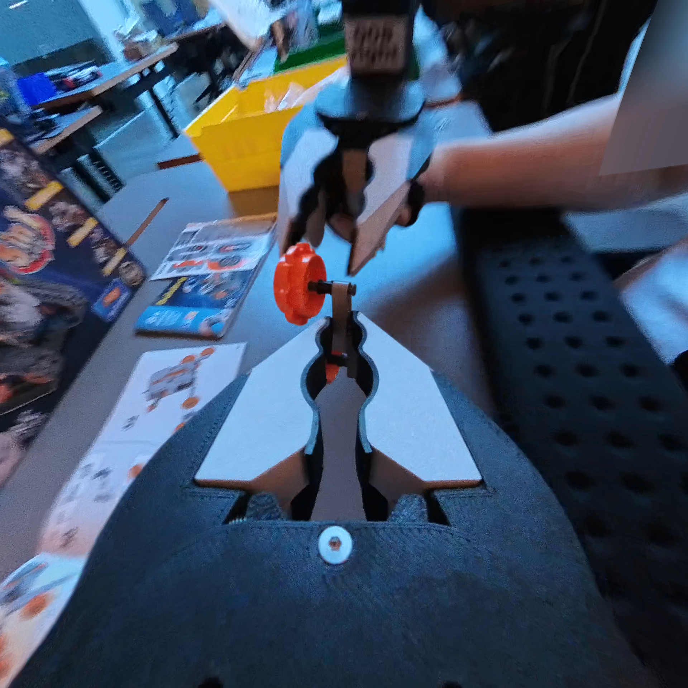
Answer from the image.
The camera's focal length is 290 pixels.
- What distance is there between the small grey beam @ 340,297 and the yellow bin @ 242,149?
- 44.1 cm
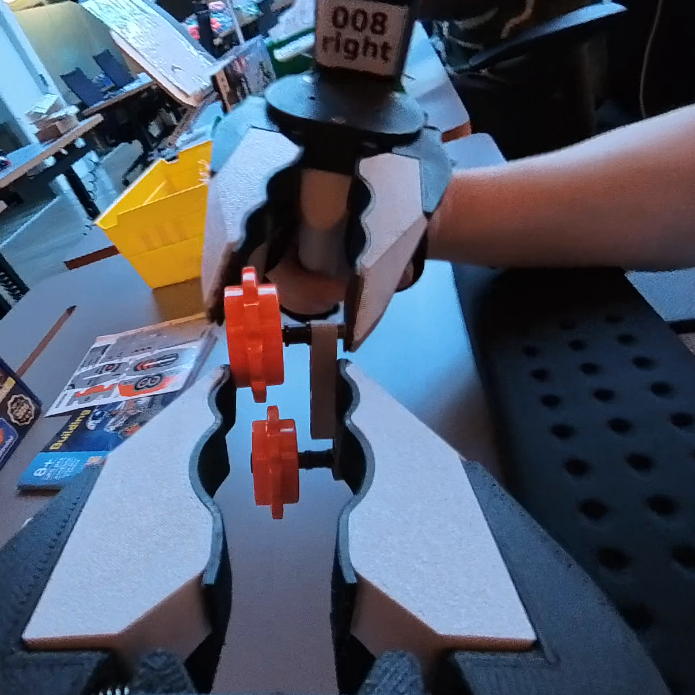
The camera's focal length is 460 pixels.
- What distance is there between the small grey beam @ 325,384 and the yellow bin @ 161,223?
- 46.0 cm
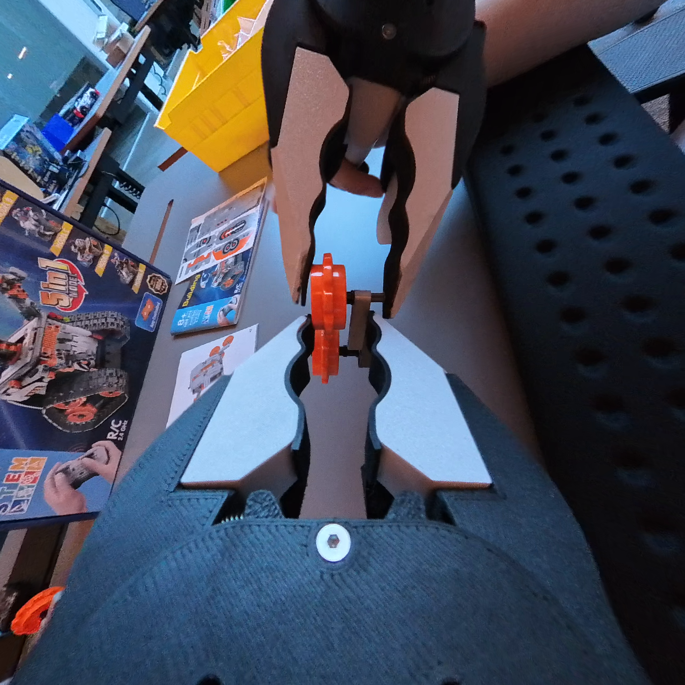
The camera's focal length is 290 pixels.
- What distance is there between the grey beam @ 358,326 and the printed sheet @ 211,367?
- 23.1 cm
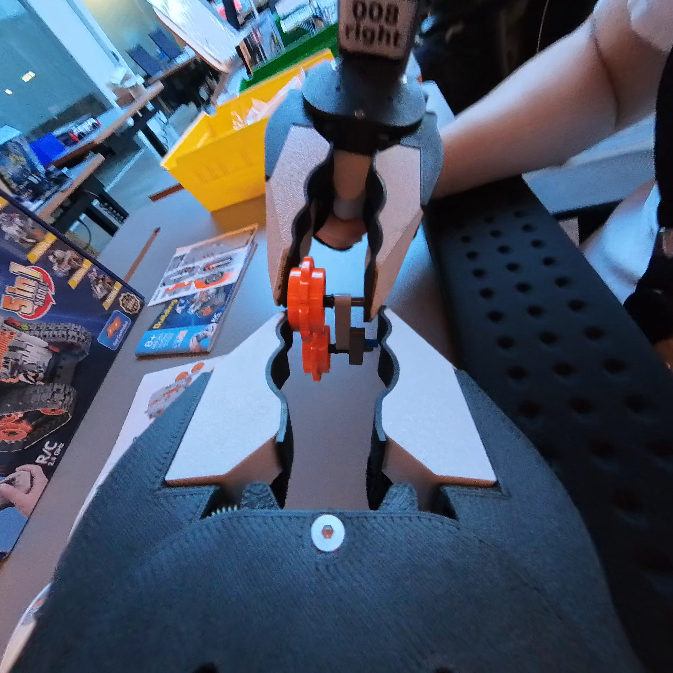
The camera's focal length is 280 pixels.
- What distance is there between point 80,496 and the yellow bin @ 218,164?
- 46.8 cm
